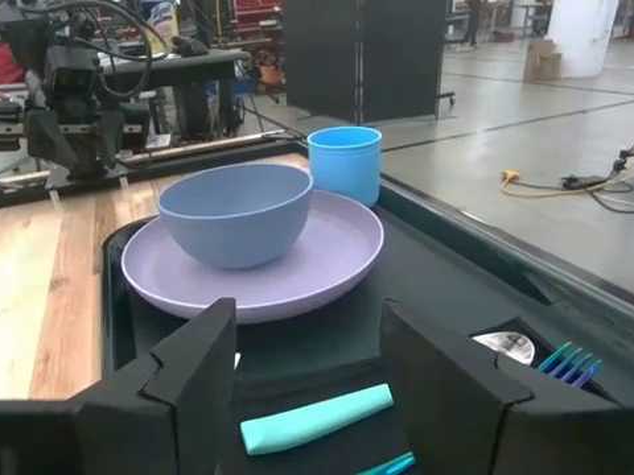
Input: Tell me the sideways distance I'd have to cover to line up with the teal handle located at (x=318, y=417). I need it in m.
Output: right: 0.020 metres
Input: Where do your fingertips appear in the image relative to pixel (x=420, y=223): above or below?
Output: below
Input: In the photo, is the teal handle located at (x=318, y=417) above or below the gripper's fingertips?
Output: below
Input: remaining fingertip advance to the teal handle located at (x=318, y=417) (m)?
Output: 0.102 metres
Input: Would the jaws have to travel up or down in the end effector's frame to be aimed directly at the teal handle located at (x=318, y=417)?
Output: down
